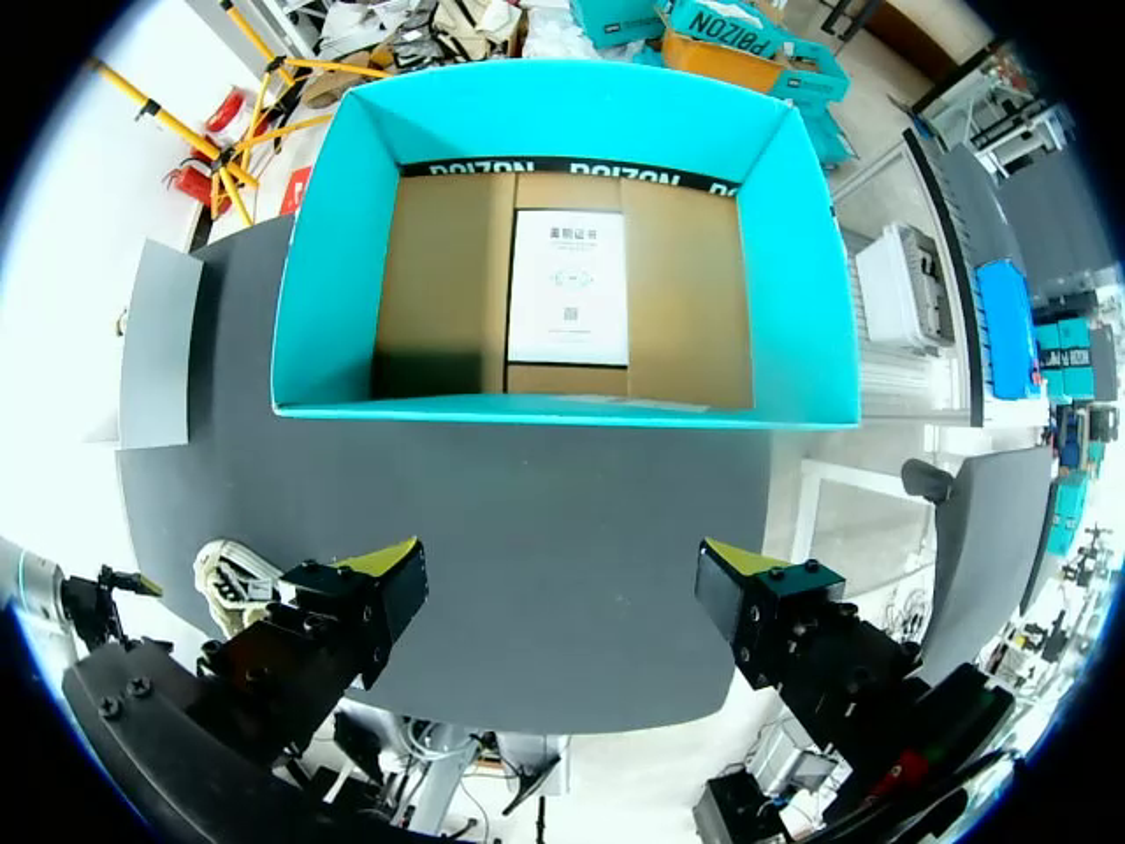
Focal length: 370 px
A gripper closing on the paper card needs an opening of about 4.5 inches.
